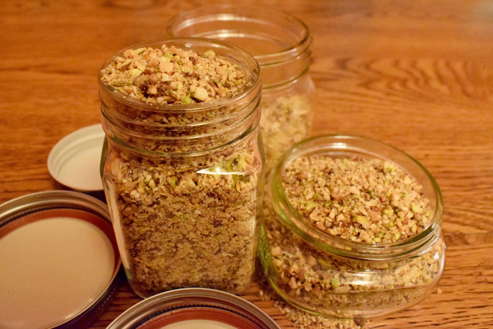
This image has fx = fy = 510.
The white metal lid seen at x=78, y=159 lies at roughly 37.2 cm from the camera.
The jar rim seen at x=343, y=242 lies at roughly 25.7 cm from the camera.
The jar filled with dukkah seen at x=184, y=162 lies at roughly 24.0 cm from the camera.
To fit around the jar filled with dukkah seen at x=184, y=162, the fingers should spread 7.7 cm.
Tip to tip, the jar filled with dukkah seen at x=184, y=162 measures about 11.7 cm.
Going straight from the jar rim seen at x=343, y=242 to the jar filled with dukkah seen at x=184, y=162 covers 8.9 cm.
